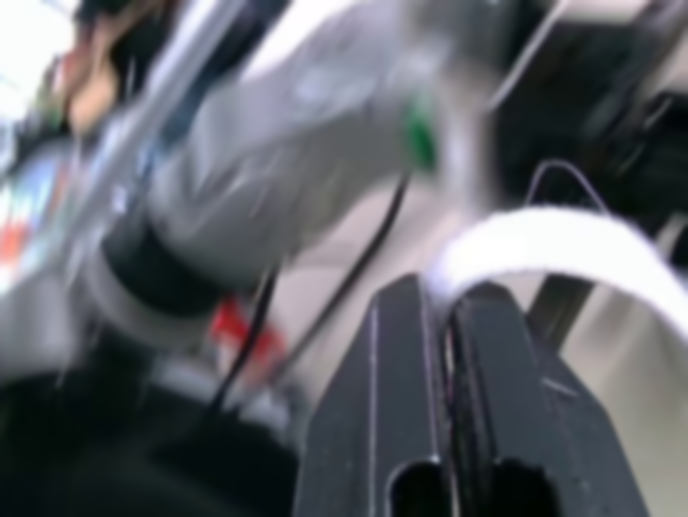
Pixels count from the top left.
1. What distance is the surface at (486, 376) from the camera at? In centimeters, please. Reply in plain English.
The distance between the lens and the surface at (486, 376) is 6.8 cm.
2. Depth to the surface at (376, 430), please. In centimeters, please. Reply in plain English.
The depth of the surface at (376, 430) is 6.4 cm.
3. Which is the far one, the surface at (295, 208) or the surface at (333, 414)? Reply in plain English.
Of the surface at (295, 208) and the surface at (333, 414), the more remote from the camera is the surface at (295, 208).
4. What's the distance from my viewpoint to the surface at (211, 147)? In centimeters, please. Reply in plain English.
The depth of the surface at (211, 147) is 20.6 cm.
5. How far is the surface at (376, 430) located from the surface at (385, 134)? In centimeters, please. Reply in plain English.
As the crow flies, the surface at (376, 430) to the surface at (385, 134) is 13.1 cm.
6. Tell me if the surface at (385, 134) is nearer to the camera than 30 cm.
yes
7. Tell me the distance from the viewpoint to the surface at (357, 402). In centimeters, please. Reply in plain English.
The camera's distance to the surface at (357, 402) comes out to 6.8 cm.
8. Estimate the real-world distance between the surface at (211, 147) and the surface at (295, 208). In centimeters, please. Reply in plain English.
distance from the surface at (211, 147) to the surface at (295, 208) is roughly 3.3 cm
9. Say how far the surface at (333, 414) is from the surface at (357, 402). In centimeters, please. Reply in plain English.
A straight line from the surface at (333, 414) to the surface at (357, 402) would be 0.3 cm long.
